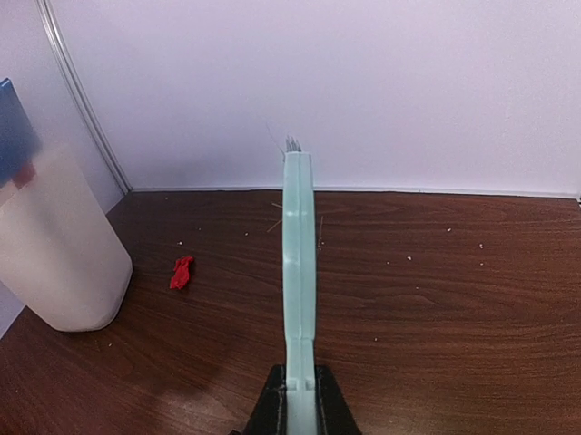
Along the viewing direction, how far away is point (423,199)?
A. 50.7 cm
B. 28.6 cm
=> A.
Which one is farther, camera-wise: point (261,25) or point (132,207)?
A. point (261,25)
B. point (132,207)
=> B.
Along the viewing direction, how far away is point (270,182)?
A. 46.9 cm
B. 66.0 cm
C. 23.6 cm
D. 33.2 cm
=> B.
point (153,340) further than 28 cm from cam
A. No
B. Yes
=> B.
what is distance of point (252,64) to the camera
A. 196.7 cm
B. 100.2 cm
C. 51.0 cm
=> C.
So how far is point (252,64) from point (270,182)?
A. 25.4 cm
B. 12.5 cm
=> A.
